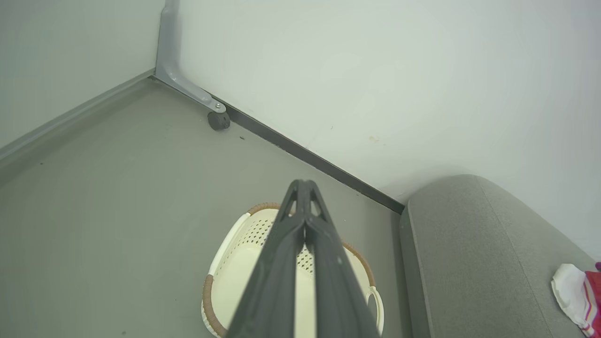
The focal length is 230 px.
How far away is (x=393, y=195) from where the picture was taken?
0.854 m

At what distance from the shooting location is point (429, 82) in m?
0.571

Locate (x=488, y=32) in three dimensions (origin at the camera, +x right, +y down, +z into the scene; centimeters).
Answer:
(41.1, -32.7, 47.3)

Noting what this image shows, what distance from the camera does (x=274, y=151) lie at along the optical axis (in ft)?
2.569

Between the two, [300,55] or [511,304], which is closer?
[511,304]

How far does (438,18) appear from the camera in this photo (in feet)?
1.570

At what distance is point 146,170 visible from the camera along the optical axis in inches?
20.64

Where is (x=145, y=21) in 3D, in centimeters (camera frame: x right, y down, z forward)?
(-36.0, -36.9, 49.9)

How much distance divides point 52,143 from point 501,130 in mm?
1090

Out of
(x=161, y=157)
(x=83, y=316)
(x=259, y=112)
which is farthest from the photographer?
(x=259, y=112)

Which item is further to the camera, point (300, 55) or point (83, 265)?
point (300, 55)

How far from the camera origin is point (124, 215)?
0.446 metres

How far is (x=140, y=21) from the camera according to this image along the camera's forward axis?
1.589ft

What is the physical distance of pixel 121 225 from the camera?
0.434 meters

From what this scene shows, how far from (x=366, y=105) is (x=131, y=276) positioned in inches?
26.53

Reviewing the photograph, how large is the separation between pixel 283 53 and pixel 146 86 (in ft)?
1.403

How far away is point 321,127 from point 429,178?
0.408 metres

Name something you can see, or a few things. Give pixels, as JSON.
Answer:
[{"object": "basket", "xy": [206, 300]}]
